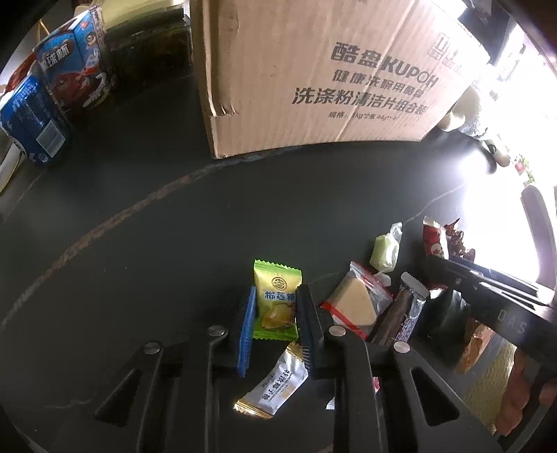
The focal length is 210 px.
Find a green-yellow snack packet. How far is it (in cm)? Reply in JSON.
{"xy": [277, 282], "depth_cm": 12.4}
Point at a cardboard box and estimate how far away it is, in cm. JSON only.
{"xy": [287, 73], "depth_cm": 8.6}
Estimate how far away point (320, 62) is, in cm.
8.1
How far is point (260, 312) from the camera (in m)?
0.117
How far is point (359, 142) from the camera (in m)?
0.180
